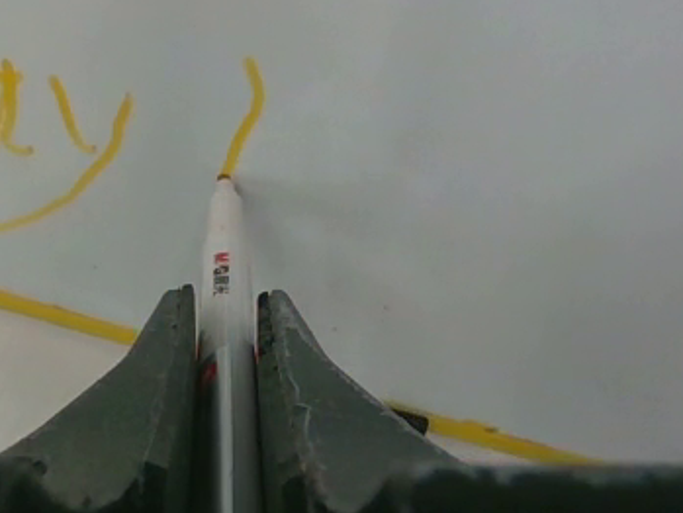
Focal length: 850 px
**Question:** What's the distance from my viewpoint to the surface at (396, 6)? Use a full sentence.
**Answer:** The distance from the camera to the surface at (396, 6) is 19.0 cm.

**Question:** The surface at (192, 380) nearer to the lens than the surface at (476, 378)? Write 1 for yes and 0 for no.
**Answer:** 1

**Question:** Estimate the real-world distance between the surface at (513, 241) and the surface at (83, 183). Use a full sentence.
**Answer:** From the surface at (513, 241) to the surface at (83, 183) it is 11.3 cm.

**Question:** depth of the surface at (83, 183)
Use a full sentence.
**Answer:** From the lens, the surface at (83, 183) is about 22.1 cm away.

**Question:** How much is the distance from the surface at (543, 239) to the surface at (396, 6)? Use a full sentence.
**Answer:** The surface at (543, 239) and the surface at (396, 6) sit about 6.8 cm from each other.

**Question:** How far away from the viewer does the surface at (513, 241) sit? Use a full sentence.
**Answer:** The camera sees the surface at (513, 241) at a depth of 21.7 cm.

